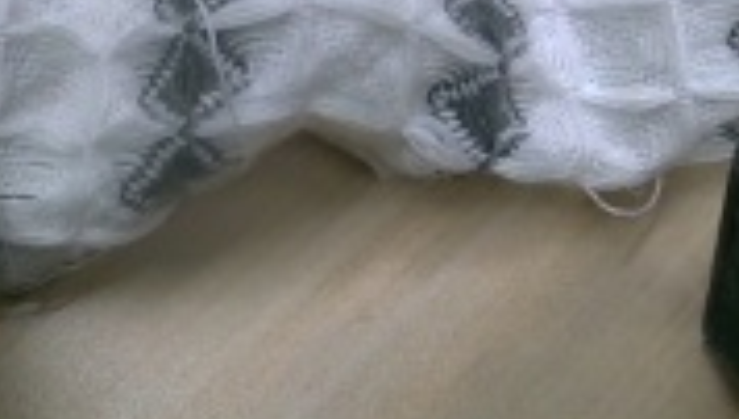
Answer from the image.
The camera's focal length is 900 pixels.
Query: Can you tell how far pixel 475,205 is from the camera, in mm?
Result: 112 mm.
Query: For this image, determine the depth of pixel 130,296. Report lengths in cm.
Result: Maybe 10.2 cm.
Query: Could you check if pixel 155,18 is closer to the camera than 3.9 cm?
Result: no
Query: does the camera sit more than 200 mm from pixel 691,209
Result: no
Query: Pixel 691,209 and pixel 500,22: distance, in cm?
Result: They're about 3.5 cm apart.
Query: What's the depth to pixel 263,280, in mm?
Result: Roughly 105 mm from the viewpoint.
